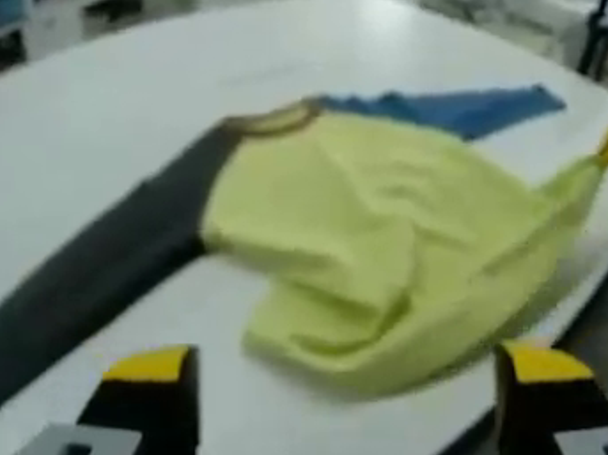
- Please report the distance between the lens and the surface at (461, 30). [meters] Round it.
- 0.84 meters
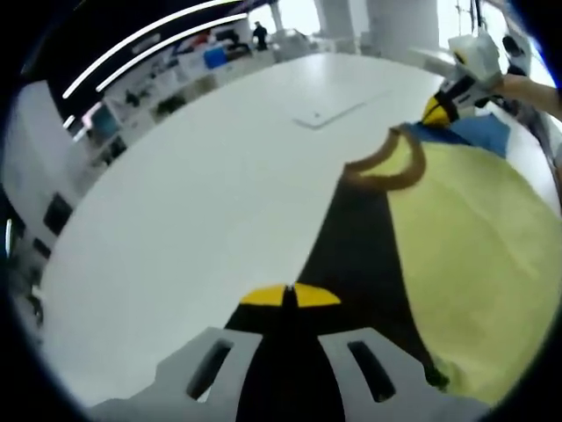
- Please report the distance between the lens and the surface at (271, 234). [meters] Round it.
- 0.17 meters
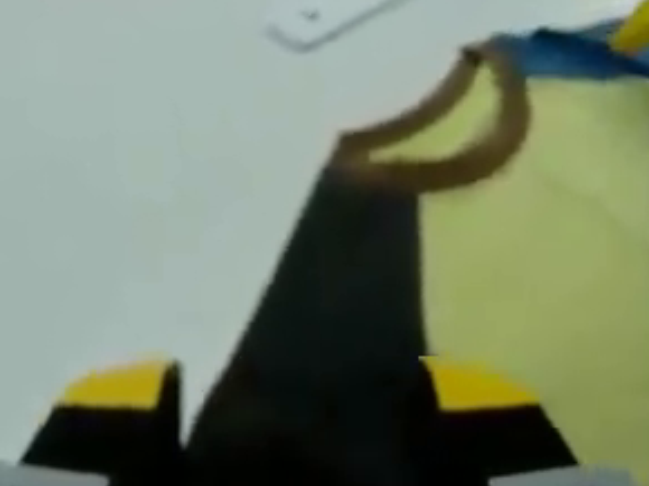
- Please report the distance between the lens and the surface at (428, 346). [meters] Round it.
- 0.19 meters
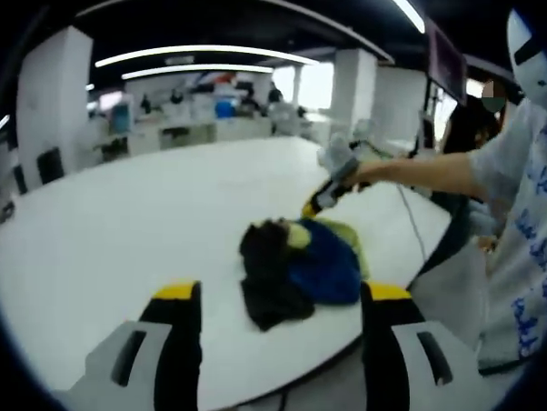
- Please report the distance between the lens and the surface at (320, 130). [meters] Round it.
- 3.12 meters
